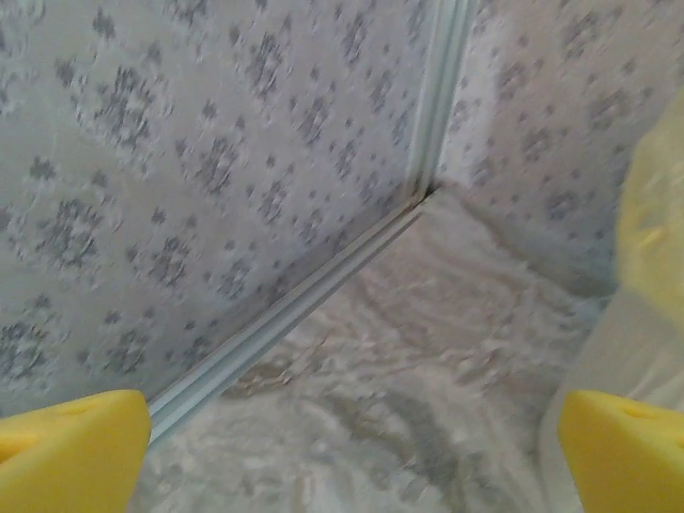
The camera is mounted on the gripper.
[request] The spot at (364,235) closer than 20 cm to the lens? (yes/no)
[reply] No
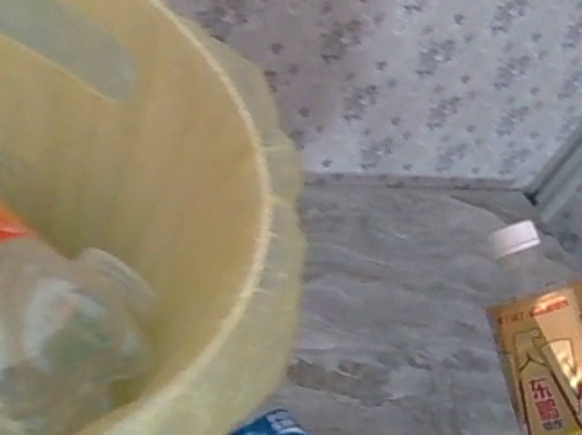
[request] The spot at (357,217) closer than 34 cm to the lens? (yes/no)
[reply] No
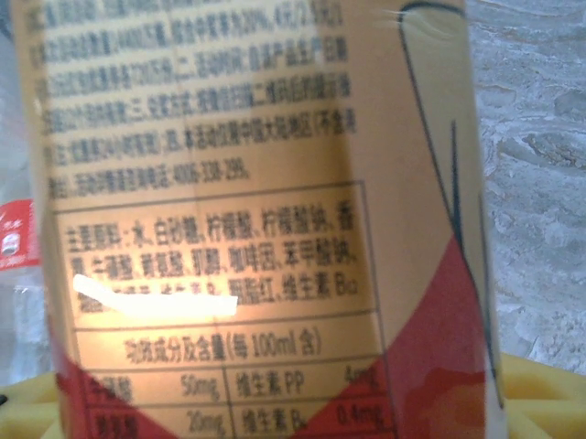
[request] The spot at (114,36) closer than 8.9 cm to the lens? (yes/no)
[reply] Yes
